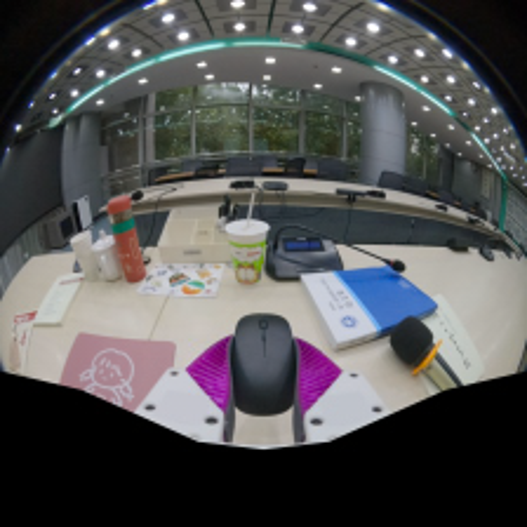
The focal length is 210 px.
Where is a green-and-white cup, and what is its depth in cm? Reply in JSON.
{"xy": [248, 248], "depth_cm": 41.4}
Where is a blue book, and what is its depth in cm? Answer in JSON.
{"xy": [372, 299], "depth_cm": 38.5}
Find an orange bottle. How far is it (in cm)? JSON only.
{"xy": [125, 238], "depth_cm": 41.4}
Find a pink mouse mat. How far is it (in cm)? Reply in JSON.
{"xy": [114, 368], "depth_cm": 24.4}
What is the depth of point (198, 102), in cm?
355.8
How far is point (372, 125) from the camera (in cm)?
276.4
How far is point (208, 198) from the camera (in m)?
1.489
